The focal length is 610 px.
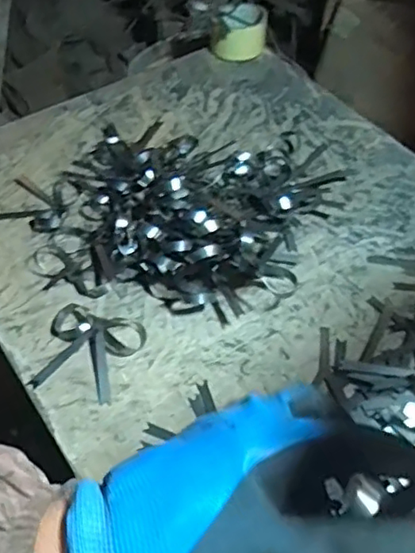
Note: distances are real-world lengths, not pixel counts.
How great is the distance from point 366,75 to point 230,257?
1.026 metres

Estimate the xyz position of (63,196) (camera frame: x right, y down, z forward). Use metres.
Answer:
(-0.166, -0.092, 0.701)

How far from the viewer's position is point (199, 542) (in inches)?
9.14

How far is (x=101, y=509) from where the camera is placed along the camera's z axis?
0.244 metres

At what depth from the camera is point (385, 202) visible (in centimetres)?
71.7

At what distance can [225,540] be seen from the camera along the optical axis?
23.3 cm

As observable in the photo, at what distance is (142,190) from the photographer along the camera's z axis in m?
0.649

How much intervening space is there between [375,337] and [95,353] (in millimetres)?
267

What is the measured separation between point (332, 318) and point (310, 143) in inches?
10.51

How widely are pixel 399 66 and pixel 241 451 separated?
5.023 feet

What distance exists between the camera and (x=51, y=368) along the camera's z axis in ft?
1.822

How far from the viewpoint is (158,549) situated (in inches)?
9.17

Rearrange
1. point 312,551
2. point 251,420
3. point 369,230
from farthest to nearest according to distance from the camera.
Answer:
point 369,230 > point 251,420 > point 312,551

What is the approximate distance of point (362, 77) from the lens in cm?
145.8

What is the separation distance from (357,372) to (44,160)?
17.44 inches

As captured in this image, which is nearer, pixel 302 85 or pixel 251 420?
pixel 251 420

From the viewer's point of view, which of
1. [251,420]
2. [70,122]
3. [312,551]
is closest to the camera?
[312,551]

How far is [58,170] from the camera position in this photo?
0.724 m

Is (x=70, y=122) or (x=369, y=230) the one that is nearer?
(x=369, y=230)

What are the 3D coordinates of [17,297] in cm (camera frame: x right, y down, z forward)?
(-19.3, 2.1, 61.1)

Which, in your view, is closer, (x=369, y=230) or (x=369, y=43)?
(x=369, y=230)

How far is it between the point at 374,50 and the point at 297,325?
105.3cm

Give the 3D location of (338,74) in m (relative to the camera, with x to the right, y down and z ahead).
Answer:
(0.300, -0.466, 1.420)
